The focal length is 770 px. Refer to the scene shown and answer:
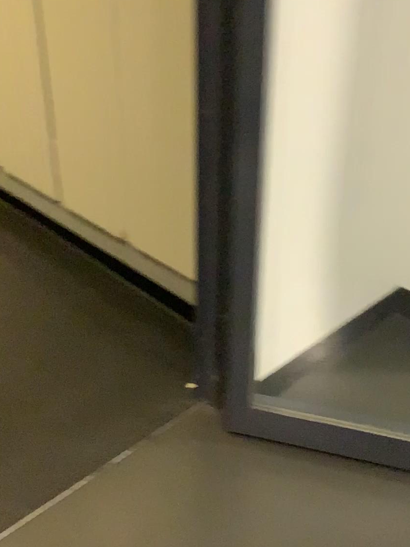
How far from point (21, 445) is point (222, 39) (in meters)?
1.08

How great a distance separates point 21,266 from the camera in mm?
2646

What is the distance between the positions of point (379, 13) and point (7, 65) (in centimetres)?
122

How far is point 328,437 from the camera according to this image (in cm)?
187

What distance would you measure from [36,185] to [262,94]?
3.96ft

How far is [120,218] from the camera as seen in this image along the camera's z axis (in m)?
2.33

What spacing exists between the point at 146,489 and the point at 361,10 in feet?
4.03

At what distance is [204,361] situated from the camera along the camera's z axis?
6.49ft

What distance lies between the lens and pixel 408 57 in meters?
2.02

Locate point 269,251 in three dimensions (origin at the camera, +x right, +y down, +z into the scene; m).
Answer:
(0.16, -0.05, 1.90)

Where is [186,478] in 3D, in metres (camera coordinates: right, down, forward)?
(-0.04, 0.48, 1.84)

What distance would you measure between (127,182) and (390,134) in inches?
29.7

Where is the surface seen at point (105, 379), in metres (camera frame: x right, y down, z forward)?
(-0.27, 0.29, 2.15)

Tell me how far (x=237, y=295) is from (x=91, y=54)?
0.83 metres

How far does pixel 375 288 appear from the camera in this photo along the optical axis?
2356mm

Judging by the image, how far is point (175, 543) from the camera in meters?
1.68

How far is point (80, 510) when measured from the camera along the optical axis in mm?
1756

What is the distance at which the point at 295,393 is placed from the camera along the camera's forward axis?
6.67ft
